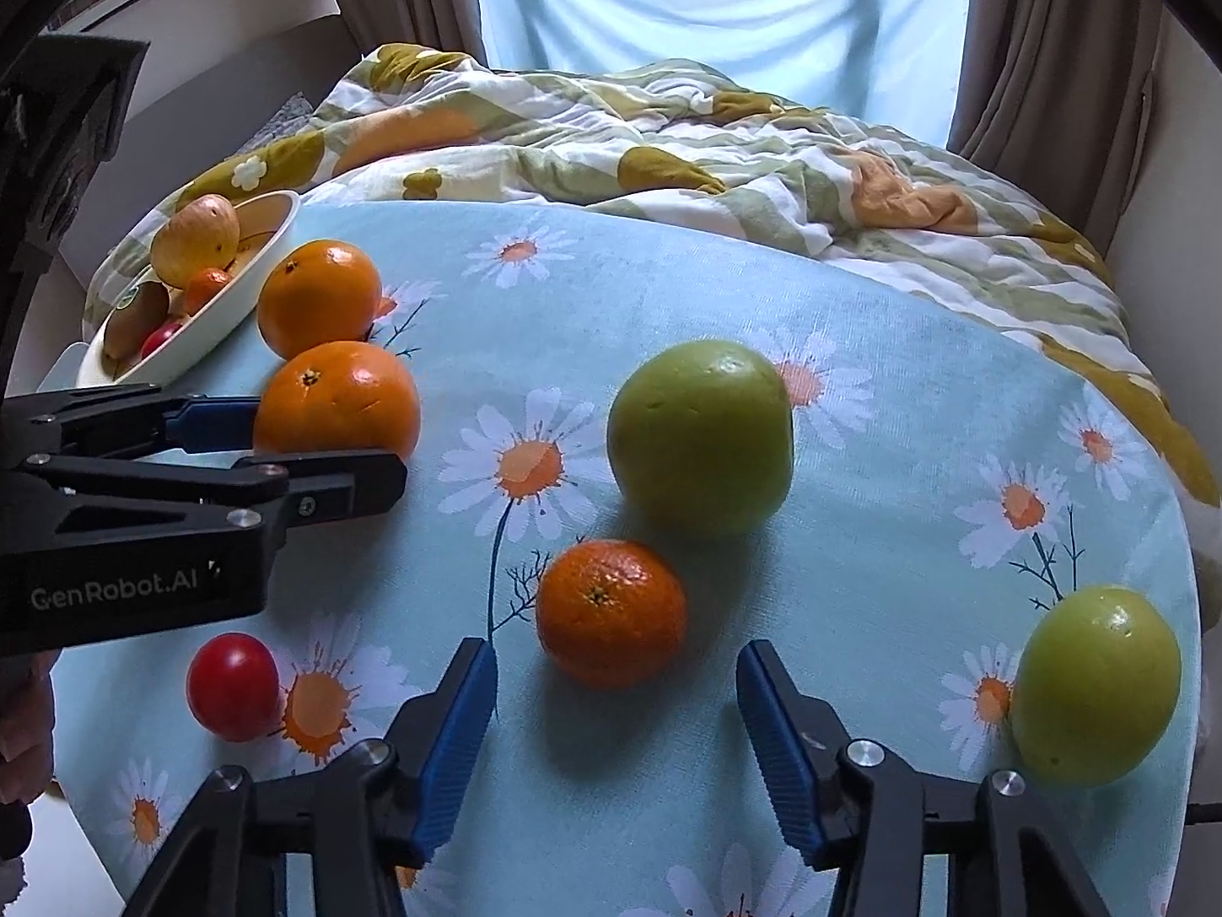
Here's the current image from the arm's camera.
Prompt: If this picture were rotated 180 degrees, would the small mandarin at (611, 611) end up to the left or right of the red tomato at (232, 686)?
Response: left

Prompt: When the small mandarin at (611, 611) and the red tomato at (232, 686) are slid together sideways, which edge of the small mandarin at (611, 611) makes contact, left or right?
Response: left

Prompt: Counting pixel rows from the top of the image, which of the big green fruit at (700, 439) or the red tomato at (232, 686) has the higher row index?
Response: the red tomato

Prompt: If a horizontal line sweeps up the photo from its bottom edge, which would it touch first, the small mandarin at (611, 611) or the big green fruit at (700, 439)?
Response: the small mandarin

